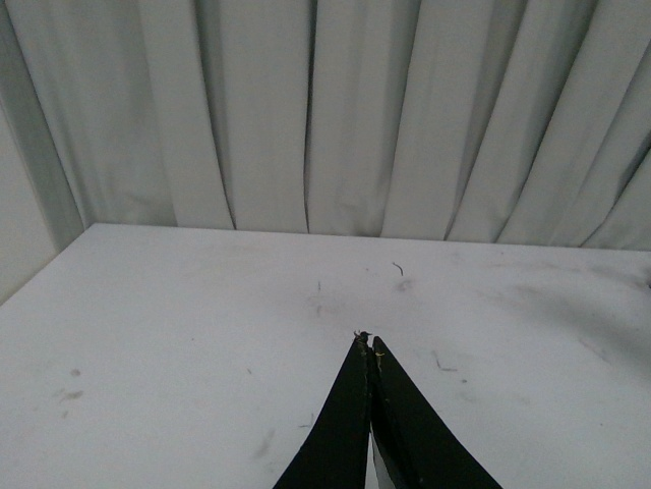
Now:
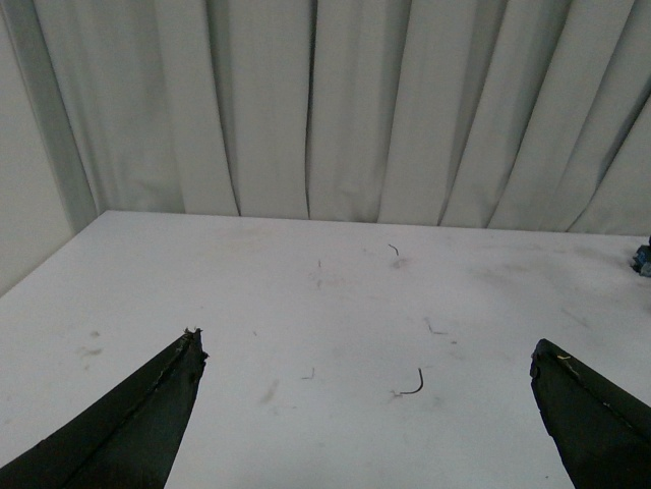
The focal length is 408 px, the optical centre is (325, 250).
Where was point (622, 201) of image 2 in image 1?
[641, 215]
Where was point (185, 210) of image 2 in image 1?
[177, 223]
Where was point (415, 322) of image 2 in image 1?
[422, 356]
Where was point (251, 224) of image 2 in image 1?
[247, 239]
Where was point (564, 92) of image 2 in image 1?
[585, 102]
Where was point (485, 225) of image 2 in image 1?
[495, 240]
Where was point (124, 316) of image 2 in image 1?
[108, 349]
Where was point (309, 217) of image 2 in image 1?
[308, 231]
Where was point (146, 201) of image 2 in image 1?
[136, 213]
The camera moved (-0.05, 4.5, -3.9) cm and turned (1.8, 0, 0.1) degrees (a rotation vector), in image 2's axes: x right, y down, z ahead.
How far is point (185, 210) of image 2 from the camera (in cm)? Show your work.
Match in image 1: (177, 223)
Lens distortion: small
Without the rotation = (177, 223) rotated by (-1.8, 0, -0.1) degrees = (177, 236)
Parallax in y = 236 − 210 = 26 px
Pixels from centre = 236 − 250 = -14 px
Depth = (focal length × move down − pixels from centre × move ahead) / parallax = (408 × 4.5 − (-14) × (-3.9)) / 26 = (1836 − 54.6) / 26 = 1781.4 / 26 = 68.5 cm
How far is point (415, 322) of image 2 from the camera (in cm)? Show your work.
Match in image 1: (422, 356)
Lens distortion: small
Without the rotation = (422, 356) rotated by (-1.8, 0, -0.1) degrees = (423, 370)
Parallax in y = 370 − 322 = 48 px
Pixels from centre = 370 − 250 = 120 px
Depth = (focal length × move down − pixels from centre × move ahead) / parallax = (408 × 4.5 − 120 × (-3.9)) / 48 = (1836 − (-468)) / 48 = 2304 / 48 = 48.0 cm
